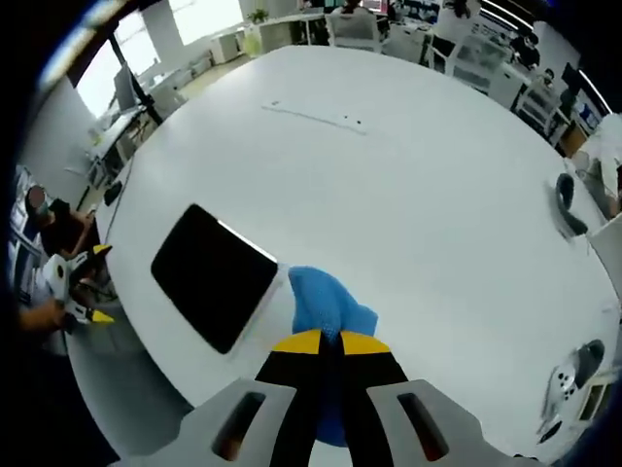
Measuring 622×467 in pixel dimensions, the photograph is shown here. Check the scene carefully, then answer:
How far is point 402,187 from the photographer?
30.8cm

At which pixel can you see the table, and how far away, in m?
[408,165], 0.325 m

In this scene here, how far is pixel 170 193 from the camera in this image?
35.4cm

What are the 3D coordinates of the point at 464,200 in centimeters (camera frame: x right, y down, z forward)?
(24.6, -6.3, 29.1)

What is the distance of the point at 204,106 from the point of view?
1.655ft

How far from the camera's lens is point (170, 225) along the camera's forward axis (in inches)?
12.60

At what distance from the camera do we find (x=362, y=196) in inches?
12.07

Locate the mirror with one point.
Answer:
[214, 274]

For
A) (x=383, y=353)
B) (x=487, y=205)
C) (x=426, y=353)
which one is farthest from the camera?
(x=487, y=205)

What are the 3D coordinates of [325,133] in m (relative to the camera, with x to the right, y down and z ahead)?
(0.005, -0.205, 0.371)

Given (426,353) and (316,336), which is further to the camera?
(426,353)

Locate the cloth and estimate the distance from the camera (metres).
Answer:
(326, 302), 0.115 metres

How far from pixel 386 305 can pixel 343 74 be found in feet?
2.134

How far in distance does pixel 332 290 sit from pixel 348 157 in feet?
0.928

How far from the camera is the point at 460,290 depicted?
23.7cm

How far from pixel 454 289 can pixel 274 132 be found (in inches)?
17.20

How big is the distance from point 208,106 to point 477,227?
795mm

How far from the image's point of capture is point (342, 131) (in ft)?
1.212

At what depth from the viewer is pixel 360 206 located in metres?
0.299

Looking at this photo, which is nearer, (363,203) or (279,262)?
(279,262)
